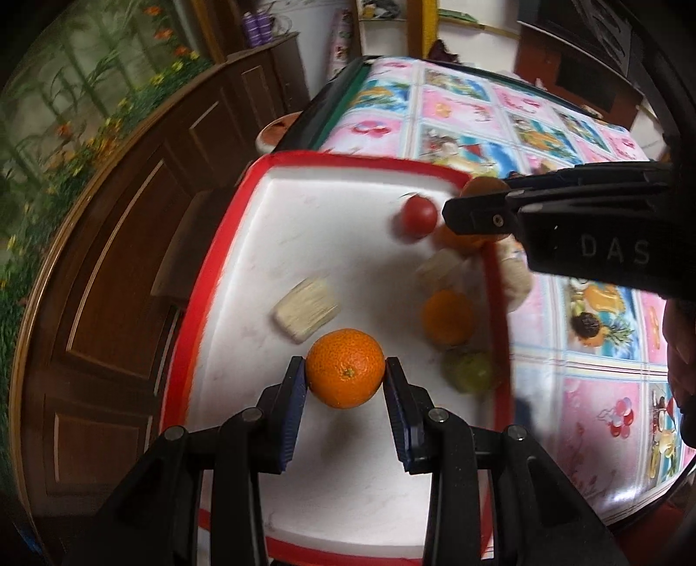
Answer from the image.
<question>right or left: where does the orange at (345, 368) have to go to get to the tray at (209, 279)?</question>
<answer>left</answer>
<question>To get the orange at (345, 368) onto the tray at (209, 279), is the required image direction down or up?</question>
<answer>up</answer>
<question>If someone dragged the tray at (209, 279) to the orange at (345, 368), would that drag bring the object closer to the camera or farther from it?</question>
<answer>closer</answer>
